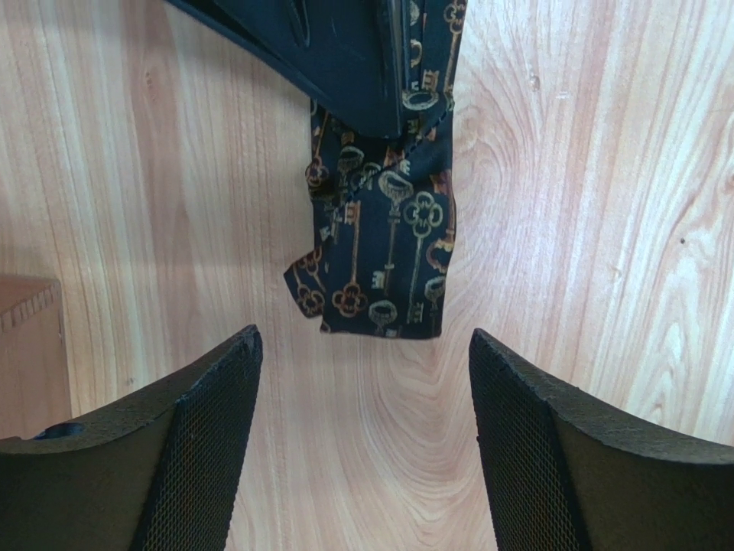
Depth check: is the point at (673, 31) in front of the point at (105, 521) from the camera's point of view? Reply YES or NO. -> NO
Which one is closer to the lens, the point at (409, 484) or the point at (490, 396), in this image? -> the point at (490, 396)
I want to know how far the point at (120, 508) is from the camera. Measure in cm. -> 6.4 centimeters
